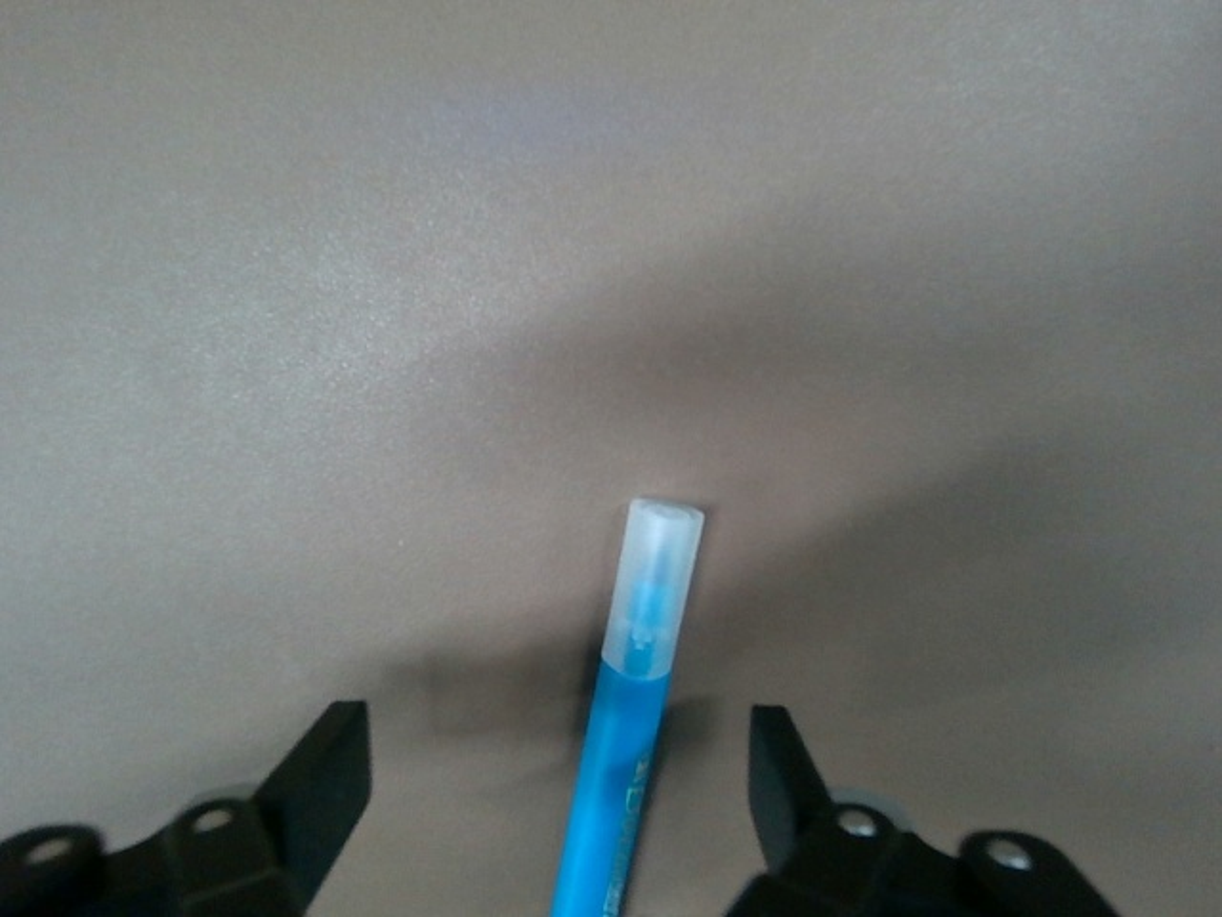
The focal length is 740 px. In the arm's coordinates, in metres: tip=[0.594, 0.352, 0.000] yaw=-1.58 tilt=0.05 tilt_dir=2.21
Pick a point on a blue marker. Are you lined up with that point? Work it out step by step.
Blue marker: pixel (636, 726)
Where the gripper would land: (569, 719)
Gap right in the image ≈ 0.016 m
Gap up in the image ≈ 0.005 m
Image right, in the arm's axes = (cos(yaw), sin(yaw)) = (cos(-1.58), sin(-1.58)) = (-0.009, -1.000)
Image up, in the arm's axes = (-sin(yaw), cos(yaw)) = (1.000, -0.009)
Move = gap right · image right + gap up · image up = 0.016 · (-0.009, -1.000) + 0.005 · (1.000, -0.009) = (0.005, -0.016) m
New position = tip + move = (0.594, 0.352) + (0.005, -0.016) = (0.599, 0.336) m
Distance to move = √(0.005² + (-0.016)²) = 0.017 m
Lined up (within 0.02 m)? 0.017 < 0.02, so yes
